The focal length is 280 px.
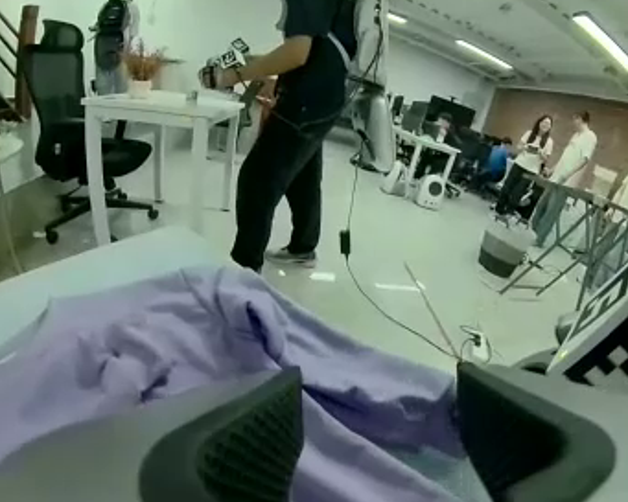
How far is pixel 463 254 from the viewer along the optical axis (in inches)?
86.26

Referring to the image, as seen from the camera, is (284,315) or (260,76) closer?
(284,315)

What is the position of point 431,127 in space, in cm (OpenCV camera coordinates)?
(153.1, -167.0, 326.5)

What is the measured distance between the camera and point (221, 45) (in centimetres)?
315.8

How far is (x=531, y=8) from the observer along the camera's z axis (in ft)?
5.985

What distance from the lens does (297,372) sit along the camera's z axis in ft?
0.298

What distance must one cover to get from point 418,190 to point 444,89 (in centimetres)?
325.9

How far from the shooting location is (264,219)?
1.222 metres

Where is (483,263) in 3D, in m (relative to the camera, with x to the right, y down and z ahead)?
(1.403, 0.123, 2.035)

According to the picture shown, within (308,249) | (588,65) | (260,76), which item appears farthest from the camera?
(588,65)

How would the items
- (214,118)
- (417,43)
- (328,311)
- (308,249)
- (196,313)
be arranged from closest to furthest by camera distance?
(196,313)
(214,118)
(328,311)
(308,249)
(417,43)

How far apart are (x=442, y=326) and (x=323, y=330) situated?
126.3 centimetres

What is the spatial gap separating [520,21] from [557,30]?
543mm

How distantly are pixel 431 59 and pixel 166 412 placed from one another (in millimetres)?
6204

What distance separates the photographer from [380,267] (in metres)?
1.773

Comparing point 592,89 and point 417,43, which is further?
point 417,43

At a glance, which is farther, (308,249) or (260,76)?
(308,249)

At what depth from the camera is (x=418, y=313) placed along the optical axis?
4.664 feet

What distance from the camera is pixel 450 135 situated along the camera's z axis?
3.666 meters

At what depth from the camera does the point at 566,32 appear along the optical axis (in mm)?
1873

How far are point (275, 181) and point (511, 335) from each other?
5.065 ft

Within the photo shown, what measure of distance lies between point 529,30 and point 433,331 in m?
4.487

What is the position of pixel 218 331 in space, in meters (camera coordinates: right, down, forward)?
(-0.102, 0.085, 0.291)
